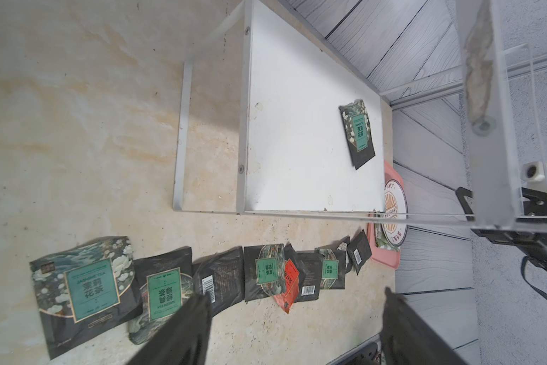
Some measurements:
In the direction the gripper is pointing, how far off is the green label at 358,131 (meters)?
0.270 meters
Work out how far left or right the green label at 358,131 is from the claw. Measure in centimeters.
right by 10.4 centimeters
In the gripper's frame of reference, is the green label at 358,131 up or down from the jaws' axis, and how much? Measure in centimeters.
down by 2.8 centimeters
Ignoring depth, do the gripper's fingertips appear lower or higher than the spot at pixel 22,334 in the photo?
higher
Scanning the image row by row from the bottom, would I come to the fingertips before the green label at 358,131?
yes
